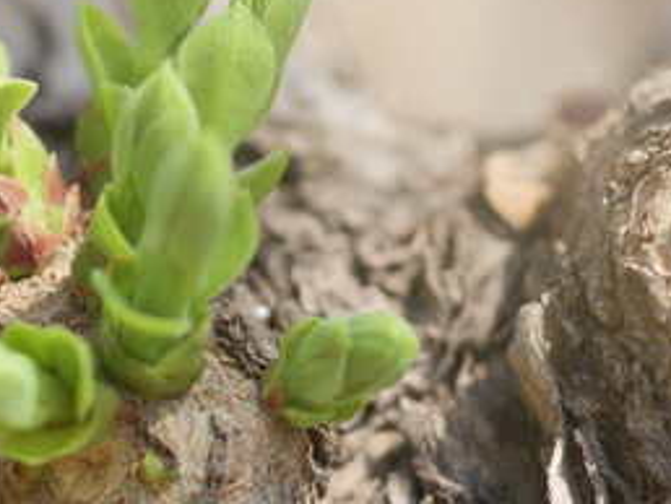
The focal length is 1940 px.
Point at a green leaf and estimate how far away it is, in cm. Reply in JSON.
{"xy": [185, 227], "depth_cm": 11.6}
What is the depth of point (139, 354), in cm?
12.5
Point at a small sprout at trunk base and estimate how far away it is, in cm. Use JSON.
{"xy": [22, 390], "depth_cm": 11.6}
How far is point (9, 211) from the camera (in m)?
0.14
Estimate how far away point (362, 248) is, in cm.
17.1
